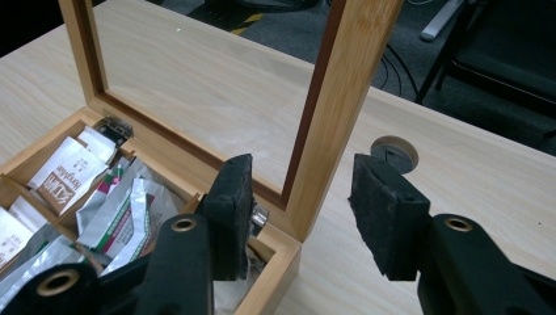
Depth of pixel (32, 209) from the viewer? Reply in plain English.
225 millimetres from the camera.

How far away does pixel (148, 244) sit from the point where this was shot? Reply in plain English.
185 millimetres.

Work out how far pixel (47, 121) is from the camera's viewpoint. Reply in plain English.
It's about 348 millimetres away.

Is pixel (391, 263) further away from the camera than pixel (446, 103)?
No.

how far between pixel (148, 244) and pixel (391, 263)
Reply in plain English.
Approximately 161 millimetres.

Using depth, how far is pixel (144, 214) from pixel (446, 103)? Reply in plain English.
Roughly 1320 millimetres in a straight line.

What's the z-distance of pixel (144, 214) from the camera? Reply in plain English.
It's 190 millimetres away.

